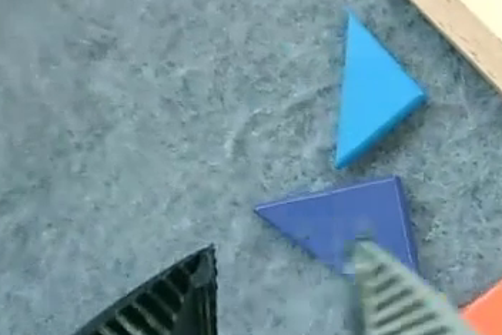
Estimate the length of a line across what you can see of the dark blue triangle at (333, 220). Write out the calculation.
Real span ≈ 2.4 cm
Edges: (327, 190), (343, 267)
Span in pixels = sqrt((343 - 327)^2 + (267 - 190)^2) = 79 px
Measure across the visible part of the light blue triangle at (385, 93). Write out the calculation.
Real span ≈ 2.5 cm
Edges: (341, 90), (425, 97)
Span in pixels = sqrt((425 - 341)^2 + (97 - 90)^2) = 84 px
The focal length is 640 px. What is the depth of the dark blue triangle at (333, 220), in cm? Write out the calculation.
Distance from the camera = focal length * real span / span in pixels = 640 * 2.4 / 79 = 19.4 cm
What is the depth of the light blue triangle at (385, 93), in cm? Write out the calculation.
Distance from the camera = focal length * real span / span in pixels = 640 * 2.5 / 84 = 19.0 cm
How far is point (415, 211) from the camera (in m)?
0.196
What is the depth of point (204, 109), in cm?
22.3
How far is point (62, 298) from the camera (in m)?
0.244
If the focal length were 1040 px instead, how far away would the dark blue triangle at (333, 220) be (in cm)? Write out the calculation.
Distance from the camera = focal length * real span / span in pixels = 1040 * 2.4 / 79 = 31.6 cm
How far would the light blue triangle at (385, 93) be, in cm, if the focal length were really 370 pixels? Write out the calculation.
Distance from the camera = focal length * real span / span in pixels = 370 * 2.5 / 84 = 11.0 cm
